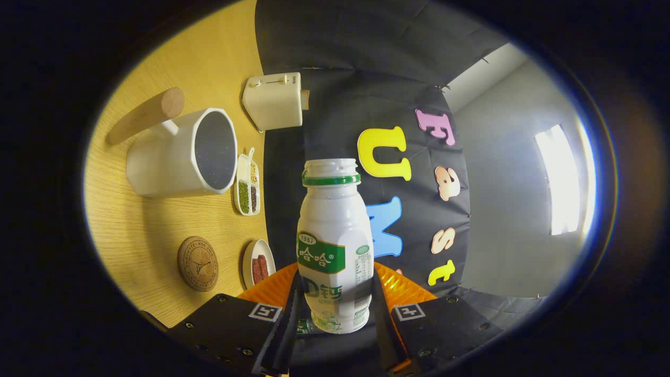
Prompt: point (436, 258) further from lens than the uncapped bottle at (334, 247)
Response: yes

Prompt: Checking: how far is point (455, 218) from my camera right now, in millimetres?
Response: 958 millimetres

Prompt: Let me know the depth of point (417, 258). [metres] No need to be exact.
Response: 0.88 metres

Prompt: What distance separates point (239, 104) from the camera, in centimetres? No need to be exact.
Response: 48 centimetres

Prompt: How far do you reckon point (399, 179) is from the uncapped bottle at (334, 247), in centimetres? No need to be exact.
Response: 91 centimetres

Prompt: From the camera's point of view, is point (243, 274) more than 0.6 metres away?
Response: no

